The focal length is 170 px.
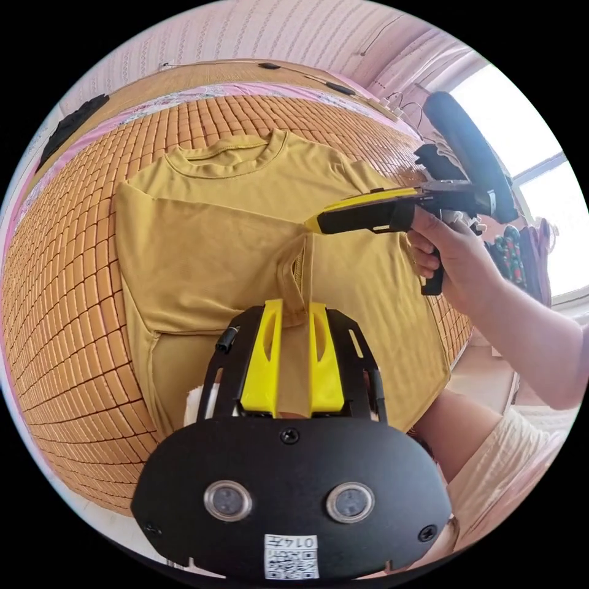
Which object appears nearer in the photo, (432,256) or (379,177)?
(432,256)

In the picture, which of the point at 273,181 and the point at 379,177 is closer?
the point at 273,181

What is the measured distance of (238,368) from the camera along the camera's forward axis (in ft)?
0.234

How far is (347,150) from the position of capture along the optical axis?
0.294m

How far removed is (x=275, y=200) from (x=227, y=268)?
0.385 ft

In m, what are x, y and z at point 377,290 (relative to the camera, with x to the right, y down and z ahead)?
(0.117, -0.013, 0.238)

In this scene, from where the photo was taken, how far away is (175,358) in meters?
0.146

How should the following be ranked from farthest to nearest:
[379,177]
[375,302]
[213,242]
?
[379,177] → [375,302] → [213,242]

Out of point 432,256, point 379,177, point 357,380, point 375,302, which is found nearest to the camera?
point 357,380

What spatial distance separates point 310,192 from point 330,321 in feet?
0.734

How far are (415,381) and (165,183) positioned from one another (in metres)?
0.509

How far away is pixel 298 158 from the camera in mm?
240

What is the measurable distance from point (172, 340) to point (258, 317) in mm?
121

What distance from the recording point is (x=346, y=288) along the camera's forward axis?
22.3 cm

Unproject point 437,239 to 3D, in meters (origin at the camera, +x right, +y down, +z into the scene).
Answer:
(0.115, -0.050, 0.110)

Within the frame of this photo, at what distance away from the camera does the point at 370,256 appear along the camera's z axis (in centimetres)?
24.2

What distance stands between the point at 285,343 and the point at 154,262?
17.7 centimetres

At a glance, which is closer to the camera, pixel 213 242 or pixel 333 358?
pixel 333 358

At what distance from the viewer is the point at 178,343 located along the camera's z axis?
5.92 inches

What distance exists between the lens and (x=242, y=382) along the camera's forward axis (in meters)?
0.066

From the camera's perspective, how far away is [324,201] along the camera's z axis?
24.1cm

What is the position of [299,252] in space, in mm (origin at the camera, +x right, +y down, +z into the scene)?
(1, -57, 204)

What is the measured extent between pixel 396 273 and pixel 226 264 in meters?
0.252
